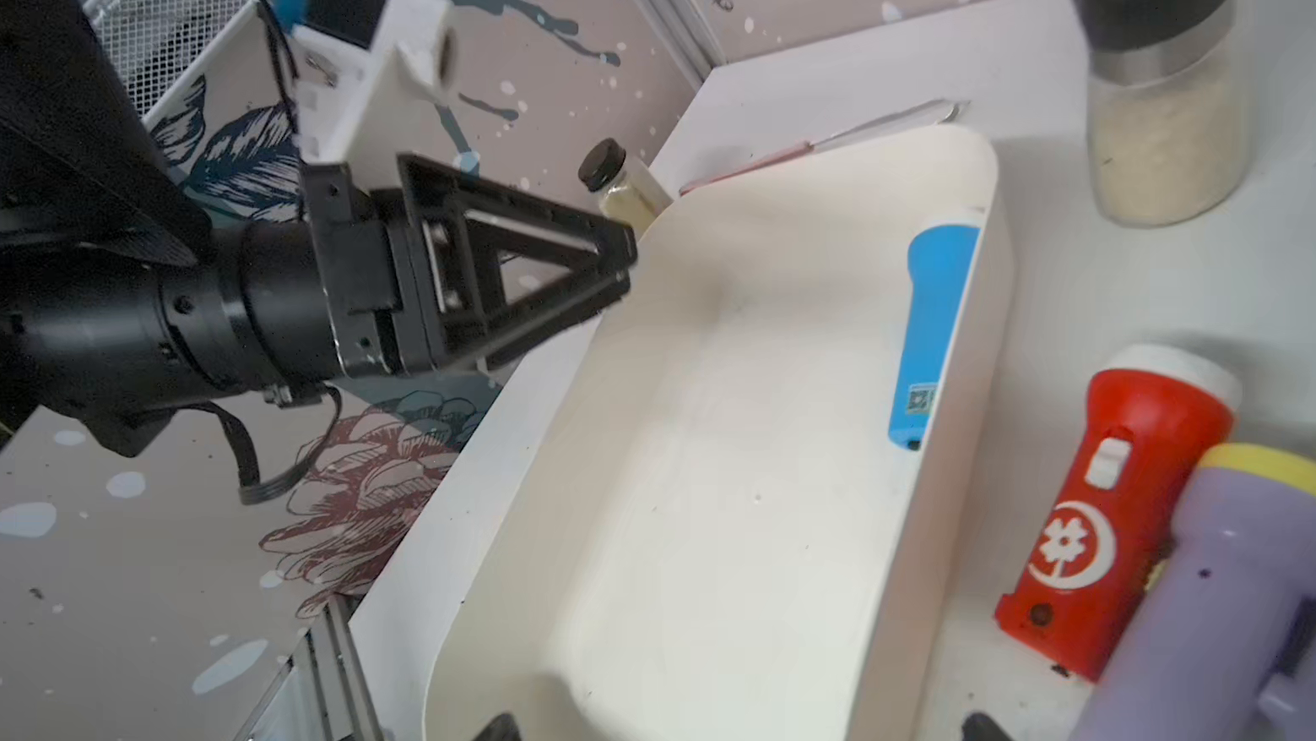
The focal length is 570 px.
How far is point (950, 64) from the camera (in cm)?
43.2
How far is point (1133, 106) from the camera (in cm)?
24.3
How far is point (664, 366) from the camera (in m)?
0.417
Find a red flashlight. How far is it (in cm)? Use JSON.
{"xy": [1109, 515], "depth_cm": 20.6}
